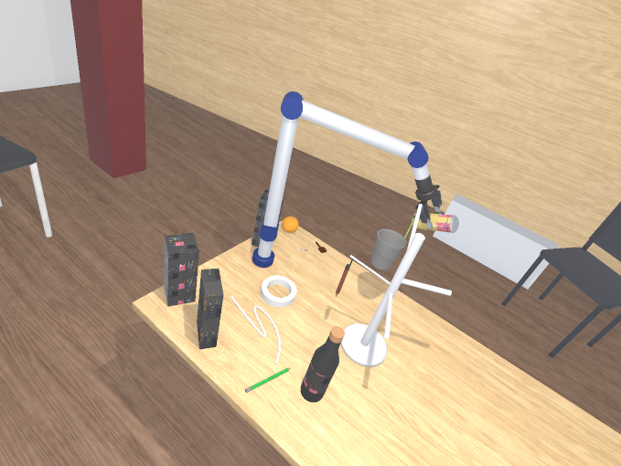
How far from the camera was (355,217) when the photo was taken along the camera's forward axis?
2.730 m

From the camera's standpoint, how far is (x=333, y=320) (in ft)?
3.532

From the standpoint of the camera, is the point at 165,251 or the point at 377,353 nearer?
the point at 165,251

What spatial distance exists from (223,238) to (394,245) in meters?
1.393

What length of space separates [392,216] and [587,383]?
1.591 metres

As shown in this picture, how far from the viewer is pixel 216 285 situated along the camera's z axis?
0.818 m

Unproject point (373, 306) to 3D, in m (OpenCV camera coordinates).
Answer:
(0.208, 0.241, 1.161)

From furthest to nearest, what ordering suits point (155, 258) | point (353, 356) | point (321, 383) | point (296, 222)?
1. point (155, 258)
2. point (296, 222)
3. point (353, 356)
4. point (321, 383)

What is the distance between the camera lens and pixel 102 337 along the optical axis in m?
1.509

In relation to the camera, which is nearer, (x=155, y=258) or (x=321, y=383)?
(x=321, y=383)

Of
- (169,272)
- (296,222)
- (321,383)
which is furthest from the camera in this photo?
(296,222)

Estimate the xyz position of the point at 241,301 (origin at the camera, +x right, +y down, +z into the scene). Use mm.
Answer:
(-201, 200, 1053)

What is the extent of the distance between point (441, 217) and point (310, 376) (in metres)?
0.590

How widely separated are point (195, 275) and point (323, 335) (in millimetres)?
395

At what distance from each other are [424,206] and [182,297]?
0.735 metres

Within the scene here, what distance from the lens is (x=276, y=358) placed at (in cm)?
92.7

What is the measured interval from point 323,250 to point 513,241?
176.0 cm

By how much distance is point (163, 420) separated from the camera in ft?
4.323

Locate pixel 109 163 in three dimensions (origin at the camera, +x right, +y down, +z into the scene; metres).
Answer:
(-1.327, -0.463, 2.341)

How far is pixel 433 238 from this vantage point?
2.759 m

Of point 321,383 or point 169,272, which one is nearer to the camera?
point 321,383

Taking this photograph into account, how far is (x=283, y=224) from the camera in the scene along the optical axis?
133.9cm

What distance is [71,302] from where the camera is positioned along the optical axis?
5.251ft
